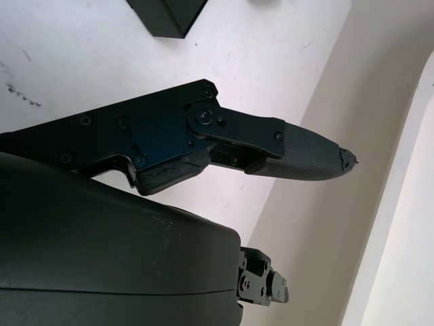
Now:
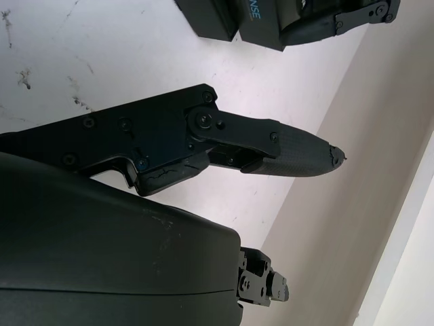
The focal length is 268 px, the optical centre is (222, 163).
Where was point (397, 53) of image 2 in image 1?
[362, 74]
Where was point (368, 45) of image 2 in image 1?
[335, 66]
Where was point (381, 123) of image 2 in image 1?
[352, 139]
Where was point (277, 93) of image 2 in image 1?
[244, 103]
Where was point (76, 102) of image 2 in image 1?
[11, 90]
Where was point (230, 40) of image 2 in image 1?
[183, 37]
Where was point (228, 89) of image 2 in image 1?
hidden
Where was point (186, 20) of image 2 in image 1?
[139, 19]
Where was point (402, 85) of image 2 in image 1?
[369, 103]
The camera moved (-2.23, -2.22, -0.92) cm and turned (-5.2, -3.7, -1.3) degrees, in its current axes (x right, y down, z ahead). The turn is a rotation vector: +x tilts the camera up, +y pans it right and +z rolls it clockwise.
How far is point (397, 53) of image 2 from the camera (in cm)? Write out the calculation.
Match in image 1: (362, 74)
Lens distortion: small
With the camera's turn undone = (362, 74) rotated by (5.2, 3.7, 1.3) degrees = (393, 46)
Shift in y = 46 - 53 = -7 px, too small to triangulate
Depth by eye ~ 97.2 cm
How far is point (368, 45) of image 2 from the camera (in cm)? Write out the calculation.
Match in image 1: (335, 66)
Lens distortion: small
With the camera's turn undone = (335, 66) rotated by (5.2, 3.7, 1.3) degrees = (364, 37)
Shift in y = 37 - 45 = -8 px, too small to triangulate
Depth by eye ~ 83.3 cm
